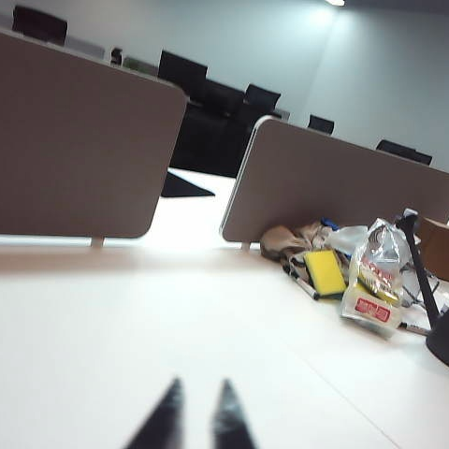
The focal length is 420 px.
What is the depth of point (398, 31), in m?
4.061
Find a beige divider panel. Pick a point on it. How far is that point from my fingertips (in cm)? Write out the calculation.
Where the fingertips would meet: pixel (201, 395), depth ≈ 9.5 cm
Beige divider panel: pixel (49, 140), depth ≈ 69.0 cm
Ahead = object depth − fingertip depth = 69.0 − 9.5 = 59.5 cm
Right of the fingertips ≈ -30.4 cm
Down from the fingertips ≈ -17.5 cm
Distance = √(ahead² + right² + down²) = √(59.5² + (-30.4)² + (-17.5)²) = 69.1 cm
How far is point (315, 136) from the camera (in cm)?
105.1
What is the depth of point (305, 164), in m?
1.073
